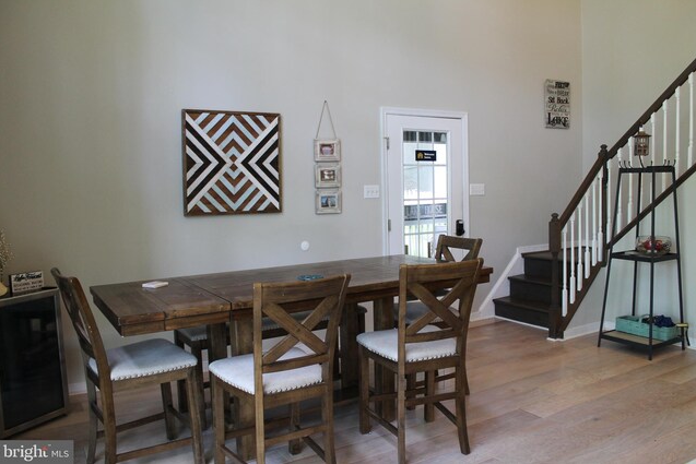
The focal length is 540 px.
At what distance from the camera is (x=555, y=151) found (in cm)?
574

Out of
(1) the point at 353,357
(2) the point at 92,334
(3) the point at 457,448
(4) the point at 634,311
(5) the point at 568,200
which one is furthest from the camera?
(5) the point at 568,200

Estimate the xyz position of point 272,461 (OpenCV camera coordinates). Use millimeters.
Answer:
(-366, 1114, 2599)

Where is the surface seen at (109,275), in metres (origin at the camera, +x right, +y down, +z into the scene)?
(-1.61, 0.30, 3.62)

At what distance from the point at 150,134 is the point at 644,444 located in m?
3.49

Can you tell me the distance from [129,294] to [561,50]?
5065mm

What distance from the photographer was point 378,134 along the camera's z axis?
181 inches

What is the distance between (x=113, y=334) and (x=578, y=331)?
3.77 meters

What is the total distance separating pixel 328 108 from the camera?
4.34 metres

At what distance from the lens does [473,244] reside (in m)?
3.34

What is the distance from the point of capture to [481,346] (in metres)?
4.43

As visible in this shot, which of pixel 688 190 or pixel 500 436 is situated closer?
pixel 500 436

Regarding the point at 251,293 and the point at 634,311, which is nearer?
the point at 251,293

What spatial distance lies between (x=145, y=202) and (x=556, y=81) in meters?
4.34

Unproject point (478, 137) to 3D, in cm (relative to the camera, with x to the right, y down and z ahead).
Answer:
(126, -92, 519)

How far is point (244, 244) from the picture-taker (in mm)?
4050

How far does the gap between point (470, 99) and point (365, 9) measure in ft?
4.41

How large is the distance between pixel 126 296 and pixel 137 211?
1.30 m

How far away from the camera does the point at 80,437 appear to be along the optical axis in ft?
9.54

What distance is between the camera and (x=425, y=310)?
3.28 m

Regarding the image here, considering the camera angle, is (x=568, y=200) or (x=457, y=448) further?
(x=568, y=200)

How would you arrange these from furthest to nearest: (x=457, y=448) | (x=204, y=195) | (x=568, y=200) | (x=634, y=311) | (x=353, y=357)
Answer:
(x=568, y=200) > (x=634, y=311) > (x=204, y=195) > (x=353, y=357) > (x=457, y=448)

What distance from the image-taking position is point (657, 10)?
5183mm
